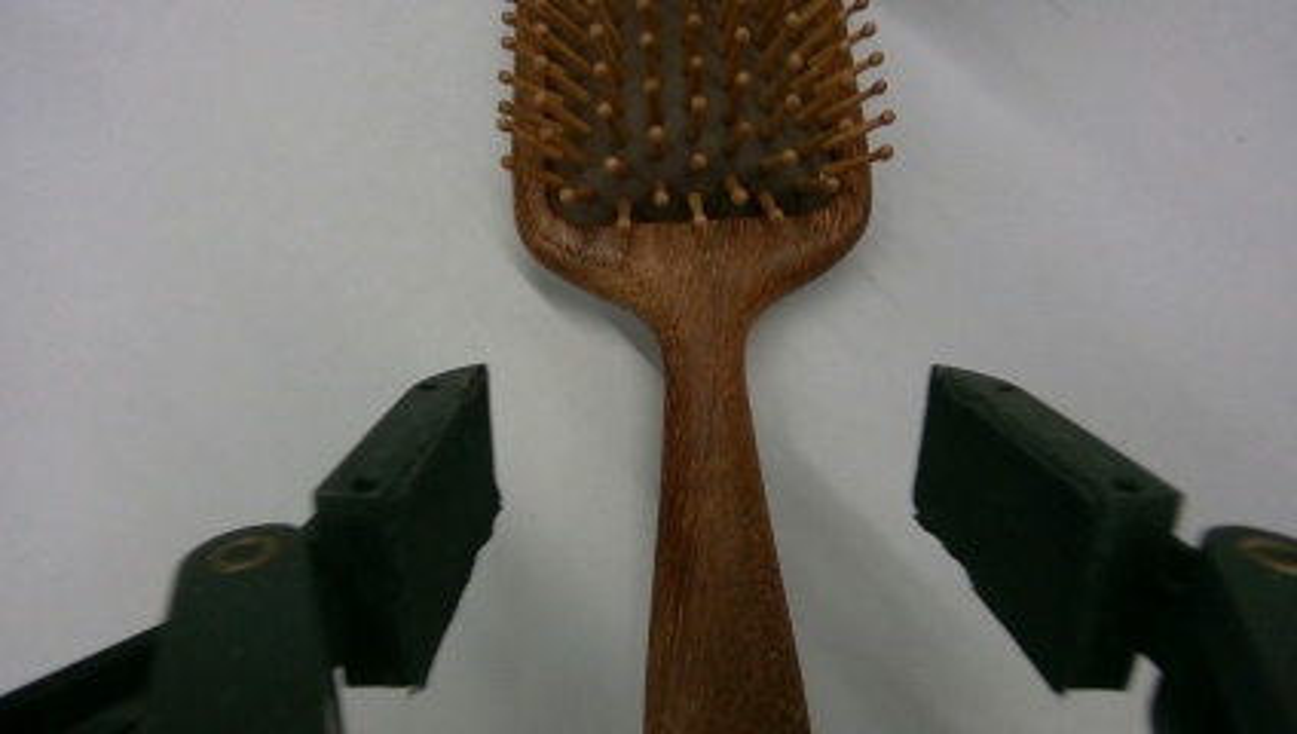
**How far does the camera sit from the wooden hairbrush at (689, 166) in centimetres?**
14.7

